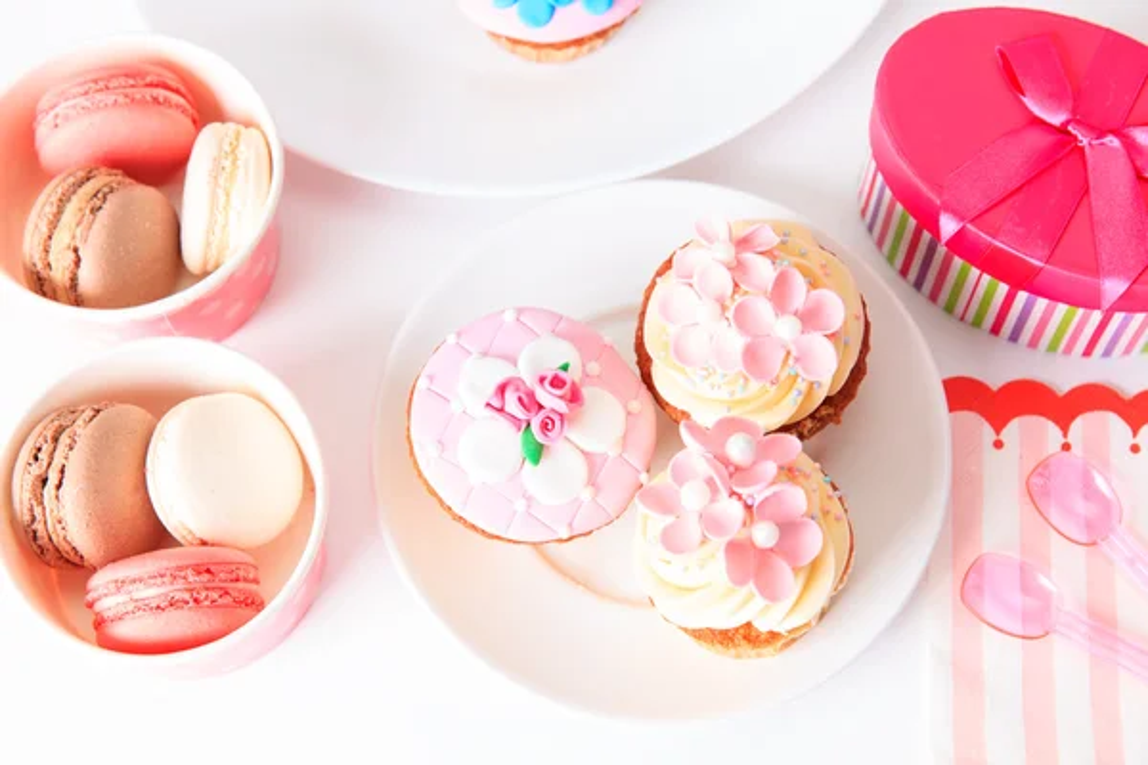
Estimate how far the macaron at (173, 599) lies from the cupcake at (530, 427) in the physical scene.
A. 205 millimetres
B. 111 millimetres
B
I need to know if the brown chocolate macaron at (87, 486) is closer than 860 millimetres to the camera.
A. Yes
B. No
A
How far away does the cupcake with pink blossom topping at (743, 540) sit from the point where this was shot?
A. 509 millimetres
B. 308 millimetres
A
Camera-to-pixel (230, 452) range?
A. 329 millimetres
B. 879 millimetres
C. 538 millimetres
C
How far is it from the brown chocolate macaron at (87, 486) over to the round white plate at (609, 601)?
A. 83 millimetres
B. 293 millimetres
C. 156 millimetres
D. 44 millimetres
C
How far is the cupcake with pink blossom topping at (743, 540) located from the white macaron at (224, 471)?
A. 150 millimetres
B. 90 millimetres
A
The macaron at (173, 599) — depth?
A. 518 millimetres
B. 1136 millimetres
A
